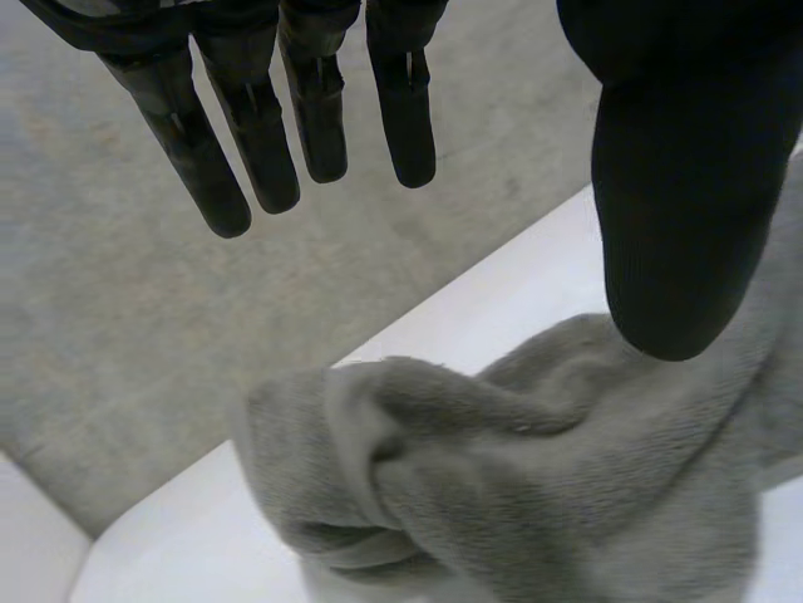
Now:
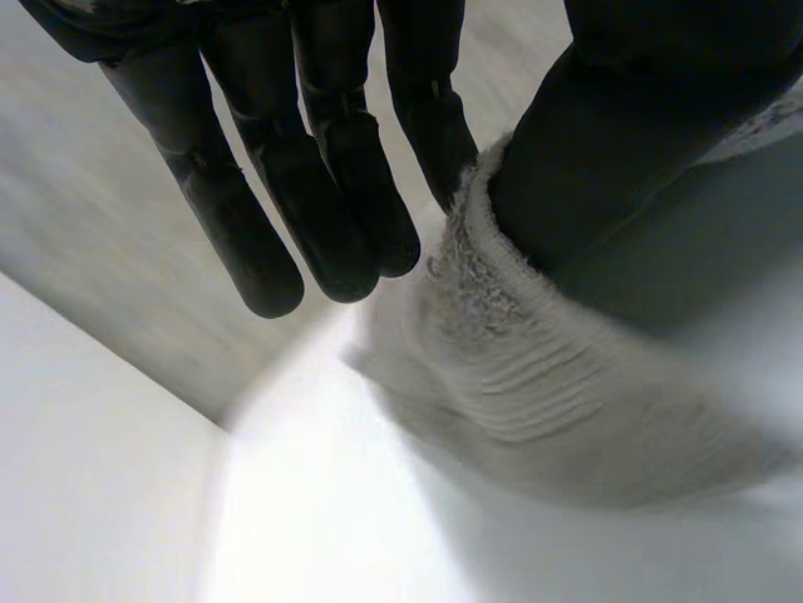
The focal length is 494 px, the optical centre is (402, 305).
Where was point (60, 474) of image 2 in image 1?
out of view
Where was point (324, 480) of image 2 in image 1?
out of view
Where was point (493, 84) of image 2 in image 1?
[409, 269]
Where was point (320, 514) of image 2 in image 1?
out of view
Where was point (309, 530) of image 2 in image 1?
out of view
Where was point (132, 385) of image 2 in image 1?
[12, 491]
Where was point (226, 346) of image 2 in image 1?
[121, 460]
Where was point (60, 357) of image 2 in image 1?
out of view
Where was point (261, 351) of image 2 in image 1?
[155, 469]
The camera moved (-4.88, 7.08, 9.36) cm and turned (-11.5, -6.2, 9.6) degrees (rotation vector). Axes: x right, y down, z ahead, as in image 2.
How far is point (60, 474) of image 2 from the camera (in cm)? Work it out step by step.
Same point in image 1: out of view, so can't triangulate
Depth: about 39.0 cm
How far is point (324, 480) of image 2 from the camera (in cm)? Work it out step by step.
Same point in image 1: out of view, so can't triangulate
Depth: about 36.4 cm
